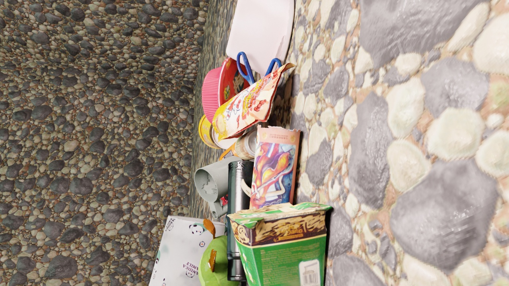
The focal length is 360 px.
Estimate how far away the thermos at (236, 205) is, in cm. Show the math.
Opposite edges: (241, 160), (233, 281)
Real size across the line of sight ≈ 25.9 cm
Apparent size = sqrt((241 - 233)^2 + (281 - 160)^2) = 121 px
Distance = focal length * real size / apparent size = 360 * 25.9 / 121 = 77.1 cm
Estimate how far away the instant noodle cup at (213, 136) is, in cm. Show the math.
Opposite edges: (199, 121), (233, 143)
Real size across the line of sight ≈ 11.6 cm
Apparent size = sqrt((233 - 199)^2 + (143 - 121)^2) = 40 px
Distance = focal length * real size / apparent size = 360 * 11.6 / 40 = 104.4 cm
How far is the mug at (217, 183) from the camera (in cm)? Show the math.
Opposite edges: (232, 156), (214, 218)
Real size across the line of sight ≈ 15.4 cm
Apparent size = sqrt((232 - 214)^2 + (218 - 156)^2) = 65 px
Distance = focal length * real size / apparent size = 360 * 15.4 / 65 = 85.3 cm
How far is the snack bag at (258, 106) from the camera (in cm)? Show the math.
Opposite edges: (212, 119), (294, 66)
Real size across the line of sight ≈ 18.2 cm
Apparent size = sqrt((294 - 212)^2 + (119 - 66)^2) = 98 px
Distance = focal length * real size / apparent size = 360 * 18.2 / 98 = 66.9 cm
